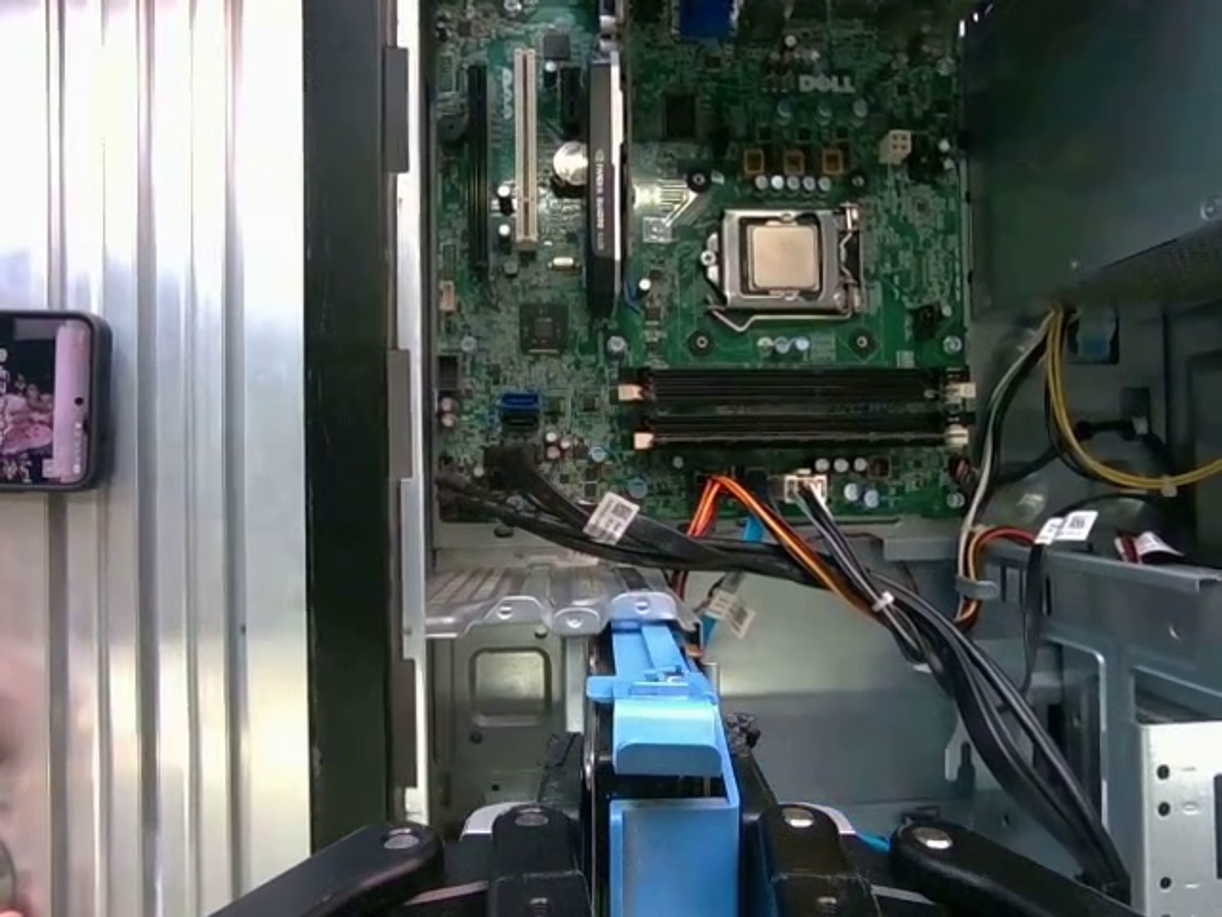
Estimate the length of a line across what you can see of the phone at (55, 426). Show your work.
Physical size ≈ 7.8 cm
Endpoints: (55, 312), (55, 490)
Size in the image = 490 - 312 = 178 px
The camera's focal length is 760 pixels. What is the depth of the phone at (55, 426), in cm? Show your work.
Depth = focal length * physical size / size in the image = 760 * 7.8 / 178 = 33.3 cm
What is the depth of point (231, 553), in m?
0.348
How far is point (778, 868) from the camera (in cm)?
9.5
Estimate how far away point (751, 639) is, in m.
0.362
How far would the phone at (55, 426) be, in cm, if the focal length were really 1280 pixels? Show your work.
Depth = focal length * physical size / size in the image = 1280 * 7.8 / 178 = 56.1 cm
